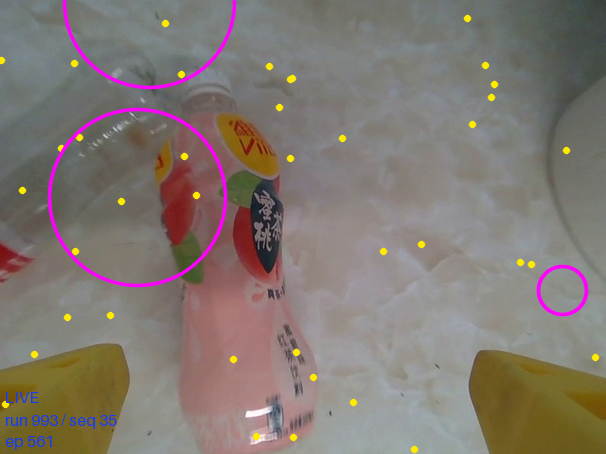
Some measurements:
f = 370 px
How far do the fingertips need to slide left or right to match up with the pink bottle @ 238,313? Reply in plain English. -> Just about 2.8 centimeters left.
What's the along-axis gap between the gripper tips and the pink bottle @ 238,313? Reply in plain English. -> Approximately 6.6 centimeters.
